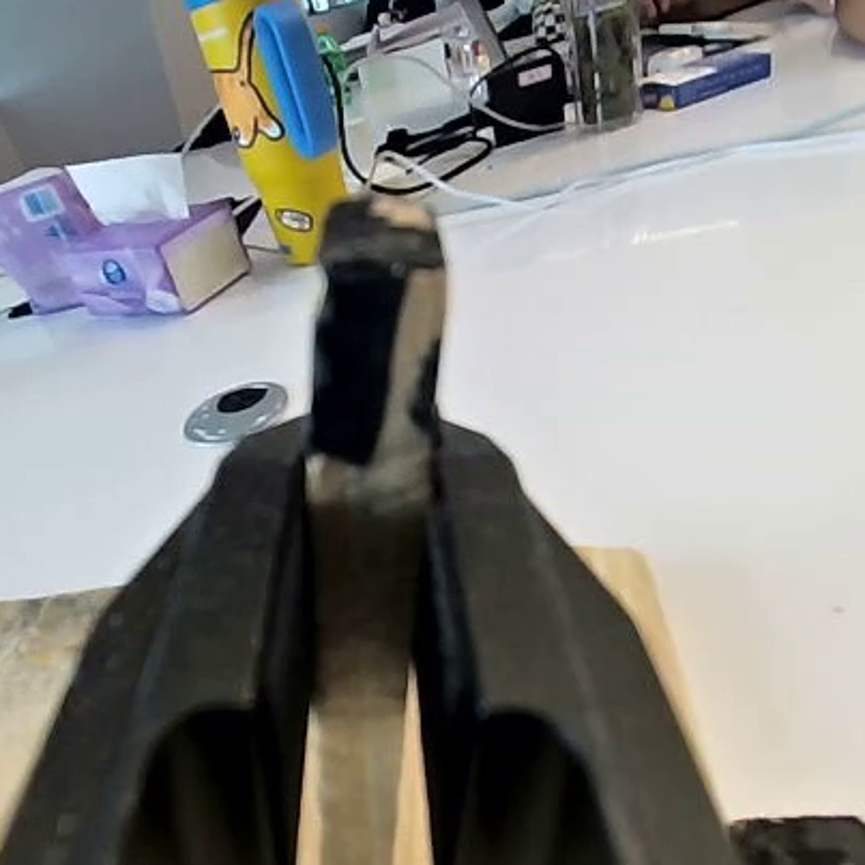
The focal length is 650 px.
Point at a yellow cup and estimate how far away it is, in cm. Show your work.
Pixel: (256, 39)
Edges: (232, 131), (329, 97)
Span in the image = √((329 − 232)² + (131 − 97)²) = 103 px
True span ≈ 7.2 cm
Depth = focal length × true span ÷ span in the image = 650 × 7.2 ÷ 103 = 45.4 cm
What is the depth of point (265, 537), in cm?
6.6
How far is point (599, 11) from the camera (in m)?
0.532
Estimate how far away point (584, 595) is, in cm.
6.1
